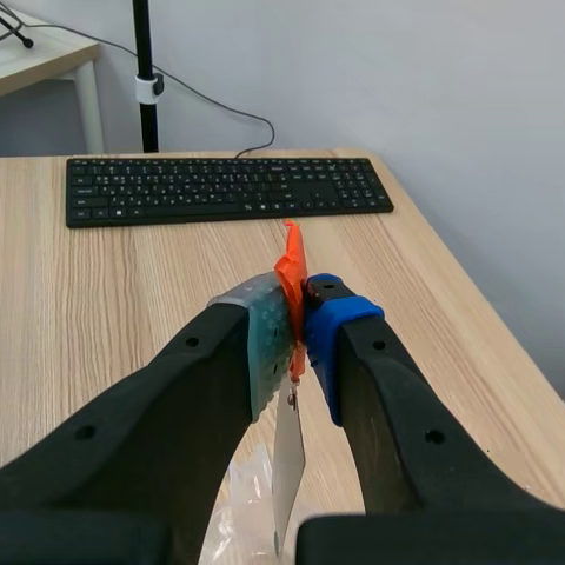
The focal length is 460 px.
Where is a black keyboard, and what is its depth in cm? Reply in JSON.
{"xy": [110, 191], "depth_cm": 54.5}
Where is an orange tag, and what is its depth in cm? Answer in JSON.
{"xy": [291, 270], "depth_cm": 12.2}
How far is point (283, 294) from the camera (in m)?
0.121
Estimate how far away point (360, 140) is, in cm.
76.4
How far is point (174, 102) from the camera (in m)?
0.835
